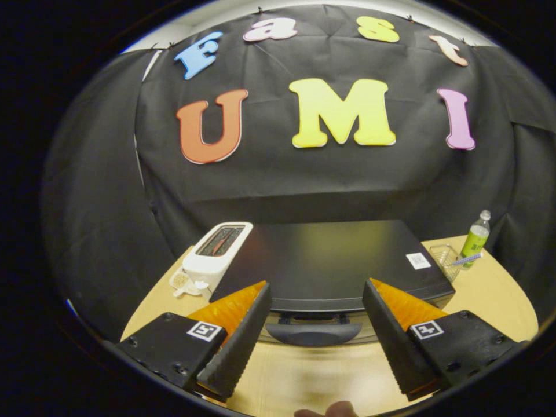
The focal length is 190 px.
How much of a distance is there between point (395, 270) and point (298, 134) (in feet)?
1.761

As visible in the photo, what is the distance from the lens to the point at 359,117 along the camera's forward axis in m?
0.515

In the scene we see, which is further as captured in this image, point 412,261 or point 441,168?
point 441,168

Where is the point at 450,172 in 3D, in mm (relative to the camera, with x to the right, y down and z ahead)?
(613, -165, 467)

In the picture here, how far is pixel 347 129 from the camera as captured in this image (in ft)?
1.755

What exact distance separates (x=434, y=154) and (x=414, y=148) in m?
0.085

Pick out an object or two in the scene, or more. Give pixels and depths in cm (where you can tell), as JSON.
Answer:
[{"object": "round pale wooden tabletop", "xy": [486, 289]}, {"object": "black box-shaped toaster oven", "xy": [324, 260], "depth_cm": 24.4}, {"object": "small wire basket", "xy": [445, 258]}]

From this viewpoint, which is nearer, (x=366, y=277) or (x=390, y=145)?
(x=366, y=277)

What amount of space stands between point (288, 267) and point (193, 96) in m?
0.832

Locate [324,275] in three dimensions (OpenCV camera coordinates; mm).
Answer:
(55, 96, 218)

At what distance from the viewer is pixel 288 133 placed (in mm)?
579

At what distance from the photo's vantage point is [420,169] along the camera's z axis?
0.496 meters

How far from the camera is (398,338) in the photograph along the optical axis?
0.184ft

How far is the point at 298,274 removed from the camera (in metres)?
0.228

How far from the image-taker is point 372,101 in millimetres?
487

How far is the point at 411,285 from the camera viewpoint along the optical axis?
0.163 m

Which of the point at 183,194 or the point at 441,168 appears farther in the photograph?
the point at 183,194

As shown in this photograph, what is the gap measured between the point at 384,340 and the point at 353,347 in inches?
10.24
